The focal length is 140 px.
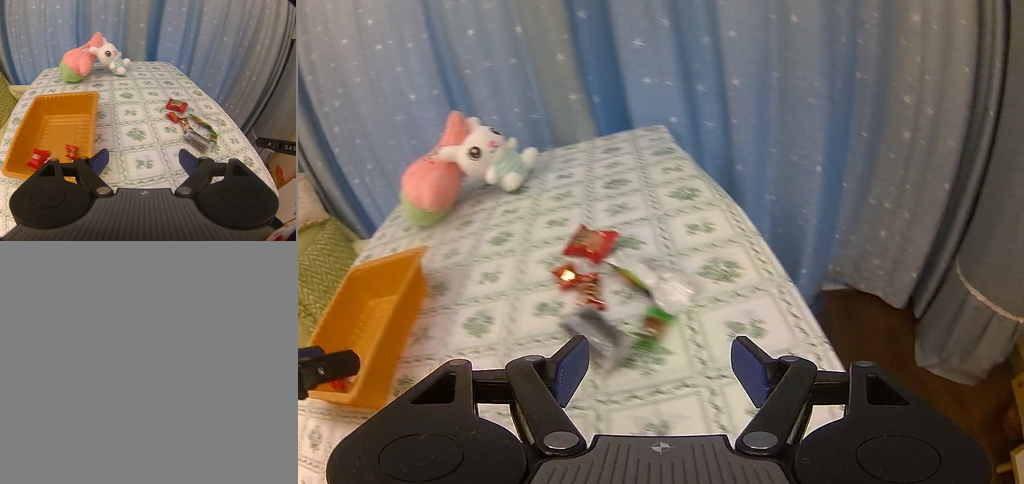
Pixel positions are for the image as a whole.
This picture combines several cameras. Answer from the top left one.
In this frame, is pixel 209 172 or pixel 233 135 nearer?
pixel 209 172

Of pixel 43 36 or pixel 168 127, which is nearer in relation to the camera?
pixel 168 127

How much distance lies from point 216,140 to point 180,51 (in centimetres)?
68.6

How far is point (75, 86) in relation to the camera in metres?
0.504

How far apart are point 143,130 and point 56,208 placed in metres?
0.337

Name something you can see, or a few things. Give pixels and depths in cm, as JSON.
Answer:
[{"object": "orange tray", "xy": [61, 104], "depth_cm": 36.1}]

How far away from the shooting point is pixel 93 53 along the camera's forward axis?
504 millimetres

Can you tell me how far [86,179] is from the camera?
0.068m

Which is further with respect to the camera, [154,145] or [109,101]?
[109,101]

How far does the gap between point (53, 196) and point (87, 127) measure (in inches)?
13.02

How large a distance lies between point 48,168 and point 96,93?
0.326m

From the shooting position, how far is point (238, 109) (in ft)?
3.675

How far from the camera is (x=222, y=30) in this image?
0.673 metres

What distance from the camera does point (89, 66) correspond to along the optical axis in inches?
18.47

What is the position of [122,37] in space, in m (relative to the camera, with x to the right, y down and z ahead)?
(-0.134, -0.499, 0.760)

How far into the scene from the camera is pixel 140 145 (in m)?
0.338

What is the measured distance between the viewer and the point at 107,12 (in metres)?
0.634

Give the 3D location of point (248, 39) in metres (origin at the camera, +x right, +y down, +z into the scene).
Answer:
(0.807, -0.605, 0.710)
